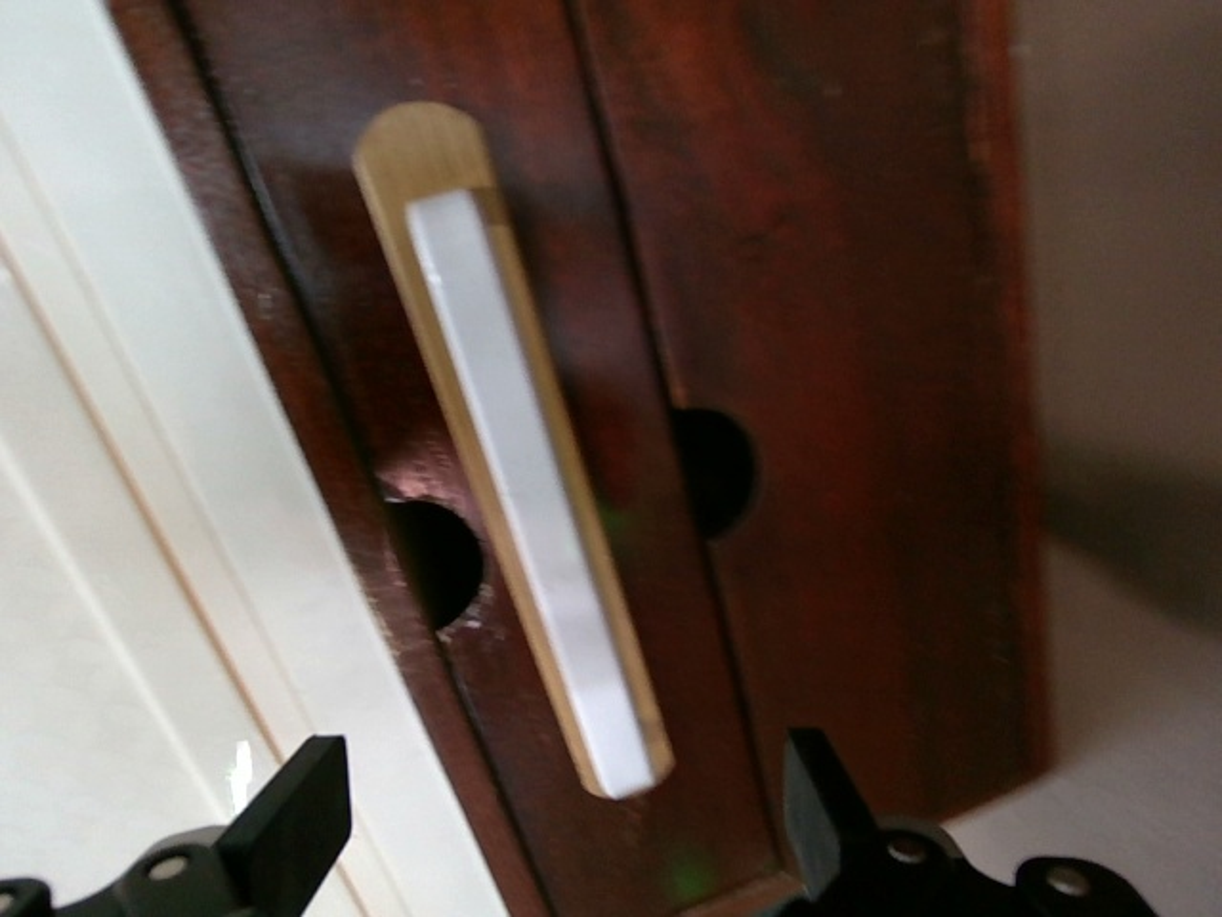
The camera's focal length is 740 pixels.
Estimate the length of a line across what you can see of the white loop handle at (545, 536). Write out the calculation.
Real size: about 18.7 cm
Edge pixels: (402, 105), (632, 796)
Apparent size = sqrt((632 - 402)^2 + (796 - 105)^2) = 728 px
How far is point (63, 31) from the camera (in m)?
0.152
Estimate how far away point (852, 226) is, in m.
0.199
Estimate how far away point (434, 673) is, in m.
0.215
